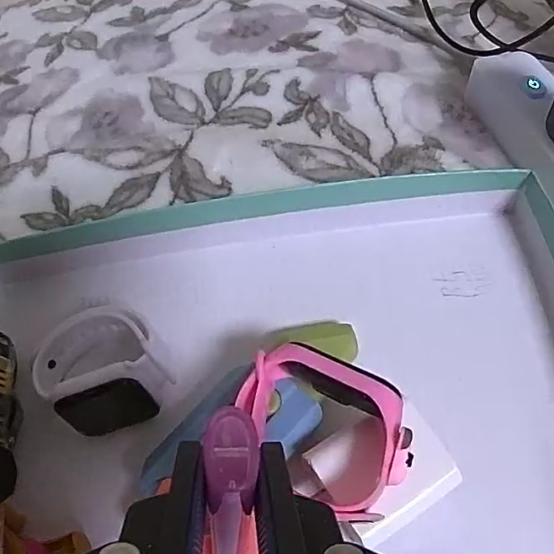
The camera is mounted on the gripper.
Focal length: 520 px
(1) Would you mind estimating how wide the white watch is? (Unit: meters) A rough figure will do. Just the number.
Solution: 0.05
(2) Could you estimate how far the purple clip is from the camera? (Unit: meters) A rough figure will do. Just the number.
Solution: 0.11
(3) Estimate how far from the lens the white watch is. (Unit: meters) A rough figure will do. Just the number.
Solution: 0.19
